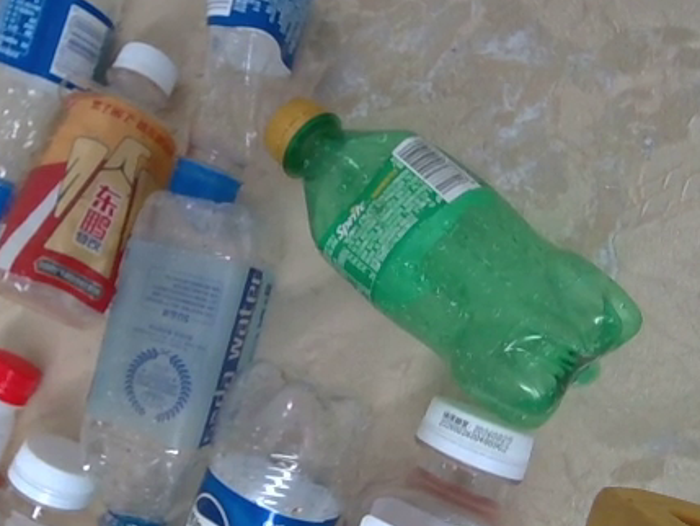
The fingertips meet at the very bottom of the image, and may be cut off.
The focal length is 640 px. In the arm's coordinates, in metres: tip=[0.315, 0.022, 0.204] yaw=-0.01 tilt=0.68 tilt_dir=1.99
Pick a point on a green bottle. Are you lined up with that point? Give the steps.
Green bottle: at (459, 267)
Where the gripper would land, going straight down: (412, 427)
Offset right in the picture ≈ 0.023 m
Offset up in the picture ≈ 0.058 m
Picture right, in the arm's axes = (cos(yaw), sin(yaw)) = (cos(-0.01), sin(-0.01)) = (1.000, -0.010)
Picture up, in the arm's axes = (-sin(yaw), cos(yaw)) = (0.010, 1.000)
Move = offset right * picture right + offset up * picture up = 0.023 * (1.000, -0.010) + 0.058 * (0.010, 1.000) = (0.024, 0.058) m
Target = tip + move = (0.315, 0.022) + (0.024, 0.058) = (0.339, 0.080) m
Length of the move = sqrt(0.024^2 + 0.058^2) = 0.063 m
Lined up (within 0.02 m)? 0.063 >= 0.02, so no
